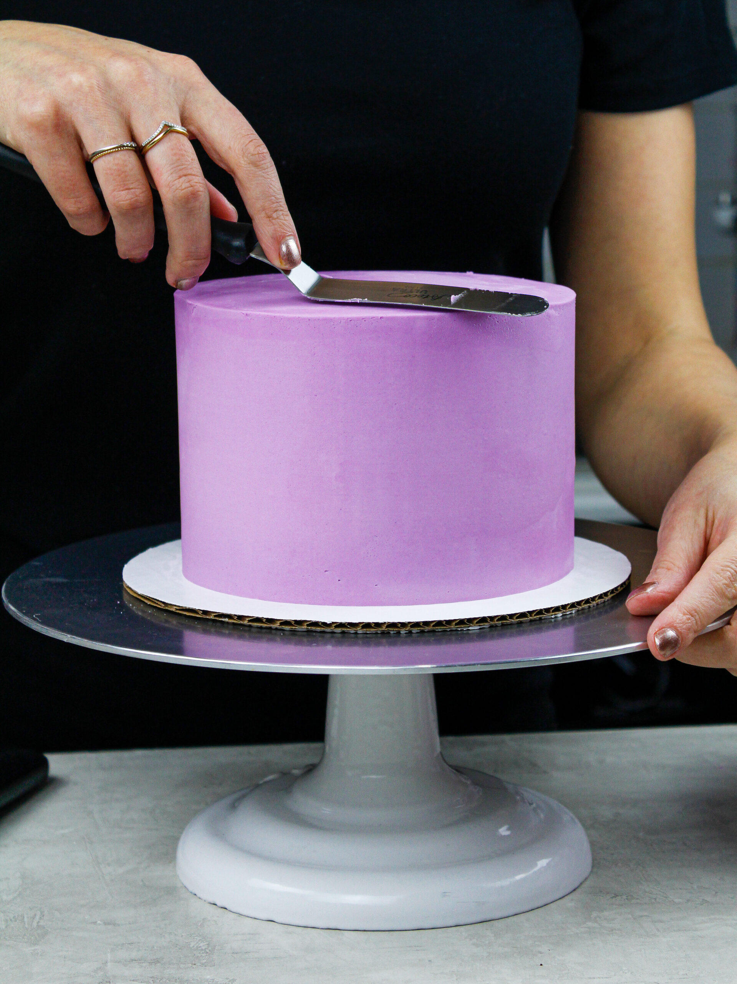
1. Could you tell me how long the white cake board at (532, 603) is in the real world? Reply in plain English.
I'd say 0.20 m.
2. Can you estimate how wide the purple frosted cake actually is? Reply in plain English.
0.16 m, roughly.
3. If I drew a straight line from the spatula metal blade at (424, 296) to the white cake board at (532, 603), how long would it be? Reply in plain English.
Straight line: 0.13 m.
